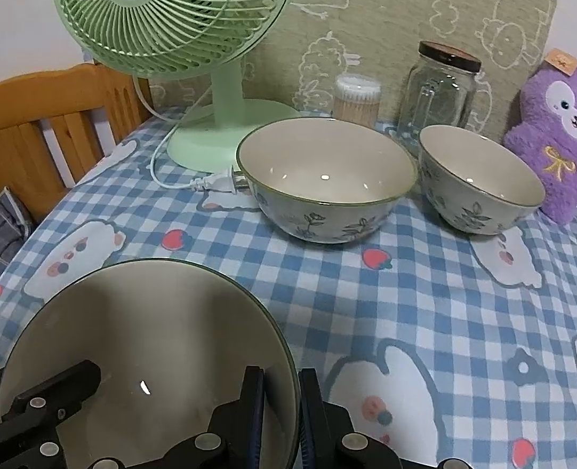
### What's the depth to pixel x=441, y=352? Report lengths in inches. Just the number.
8

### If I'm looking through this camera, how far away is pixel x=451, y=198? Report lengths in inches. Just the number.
9

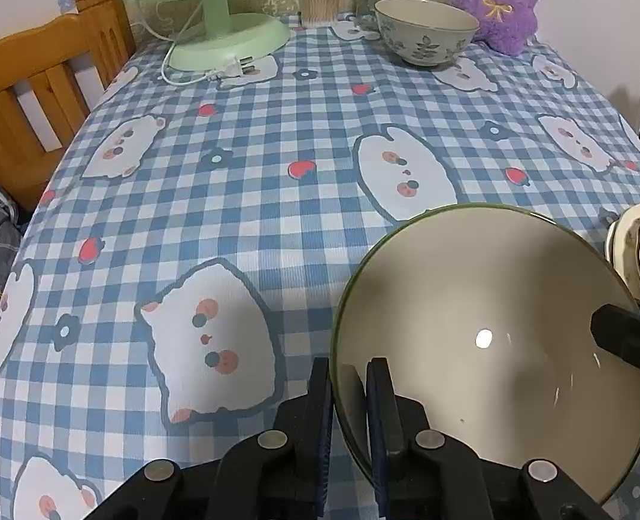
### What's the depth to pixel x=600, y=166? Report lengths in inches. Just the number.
12

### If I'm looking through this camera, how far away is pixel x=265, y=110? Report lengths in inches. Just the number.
13

